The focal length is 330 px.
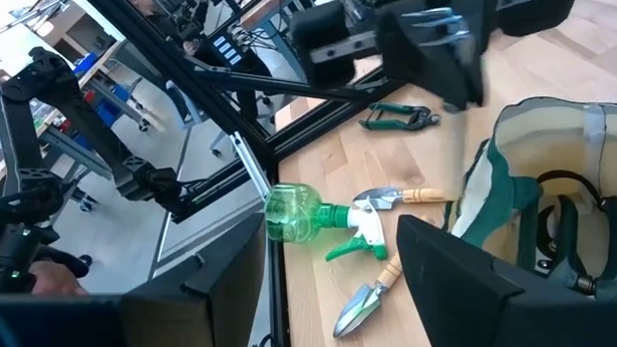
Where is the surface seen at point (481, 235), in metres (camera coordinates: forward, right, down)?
(0.235, 0.124, 0.044)

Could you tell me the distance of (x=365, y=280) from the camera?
39.7 cm

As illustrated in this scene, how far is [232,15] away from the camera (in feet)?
5.938

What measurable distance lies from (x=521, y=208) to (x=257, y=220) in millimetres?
232

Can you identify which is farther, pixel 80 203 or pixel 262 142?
pixel 80 203

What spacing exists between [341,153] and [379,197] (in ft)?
0.465

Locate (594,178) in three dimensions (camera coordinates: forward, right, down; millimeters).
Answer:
(274, 240, 4)

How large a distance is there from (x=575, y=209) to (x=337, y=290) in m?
0.261

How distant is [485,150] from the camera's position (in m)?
0.274

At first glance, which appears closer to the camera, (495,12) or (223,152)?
(495,12)

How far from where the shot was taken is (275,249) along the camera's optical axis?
516mm

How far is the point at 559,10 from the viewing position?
224 mm

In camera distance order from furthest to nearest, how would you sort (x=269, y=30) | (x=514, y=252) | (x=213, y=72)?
(x=269, y=30) > (x=213, y=72) > (x=514, y=252)

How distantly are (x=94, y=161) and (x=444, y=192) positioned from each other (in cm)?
412.1

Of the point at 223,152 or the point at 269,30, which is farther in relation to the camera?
the point at 223,152

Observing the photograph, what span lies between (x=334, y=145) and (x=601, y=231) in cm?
38.8

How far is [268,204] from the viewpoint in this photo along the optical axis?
46.1 cm

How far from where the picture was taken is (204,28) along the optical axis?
1.840 metres

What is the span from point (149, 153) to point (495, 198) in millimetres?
4346

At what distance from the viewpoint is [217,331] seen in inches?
2.46

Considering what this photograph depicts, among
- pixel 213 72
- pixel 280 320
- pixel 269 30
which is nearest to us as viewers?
pixel 280 320

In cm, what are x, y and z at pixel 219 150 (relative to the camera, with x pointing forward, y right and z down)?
(292.2, -80.3, -20.3)

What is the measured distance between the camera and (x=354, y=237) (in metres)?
0.418
